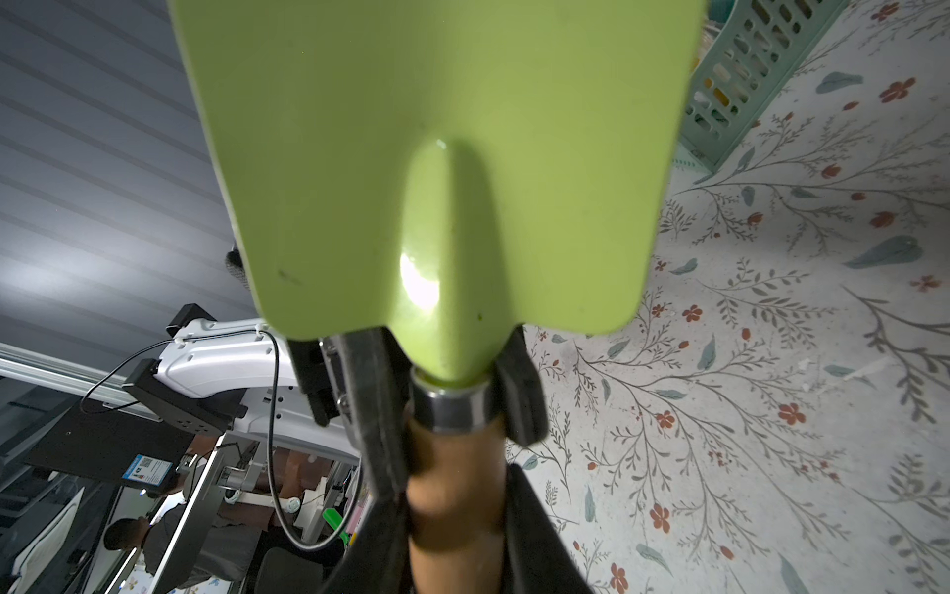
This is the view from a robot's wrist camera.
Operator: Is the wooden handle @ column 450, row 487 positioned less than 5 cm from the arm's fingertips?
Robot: Yep.
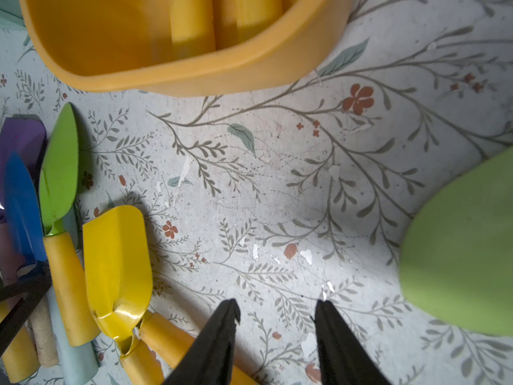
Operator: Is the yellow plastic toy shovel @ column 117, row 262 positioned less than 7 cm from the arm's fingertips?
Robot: Nope.
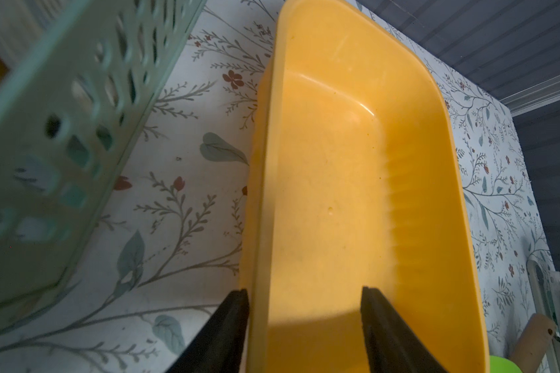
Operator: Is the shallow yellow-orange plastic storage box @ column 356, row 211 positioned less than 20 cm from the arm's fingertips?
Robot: Yep.
